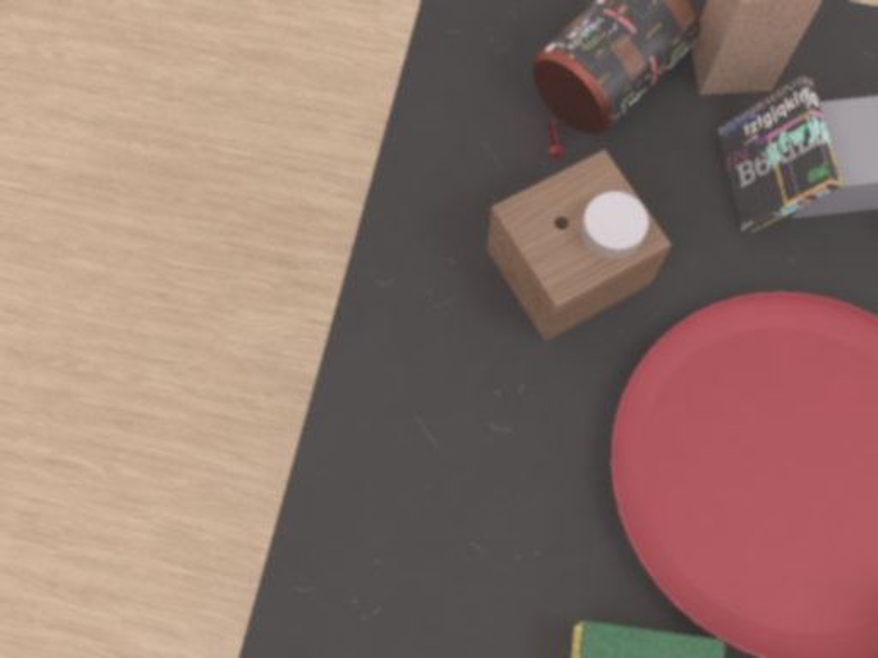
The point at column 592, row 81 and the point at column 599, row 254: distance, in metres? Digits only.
0.131
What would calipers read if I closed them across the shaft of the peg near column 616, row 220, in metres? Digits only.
0.041
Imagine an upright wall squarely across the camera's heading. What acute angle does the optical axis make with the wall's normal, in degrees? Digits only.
70
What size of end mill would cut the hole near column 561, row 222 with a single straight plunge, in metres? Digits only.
0.010
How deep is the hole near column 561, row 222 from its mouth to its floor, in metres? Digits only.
0.016
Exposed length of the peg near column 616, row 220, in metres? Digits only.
0.016
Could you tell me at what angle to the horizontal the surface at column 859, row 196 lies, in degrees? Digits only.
90
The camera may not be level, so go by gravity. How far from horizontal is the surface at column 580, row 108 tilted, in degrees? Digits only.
90
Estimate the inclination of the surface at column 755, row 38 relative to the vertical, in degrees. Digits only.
0
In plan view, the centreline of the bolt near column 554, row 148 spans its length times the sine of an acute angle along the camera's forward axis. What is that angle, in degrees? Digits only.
86
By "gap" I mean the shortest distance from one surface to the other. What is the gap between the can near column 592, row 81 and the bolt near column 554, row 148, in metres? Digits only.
0.004
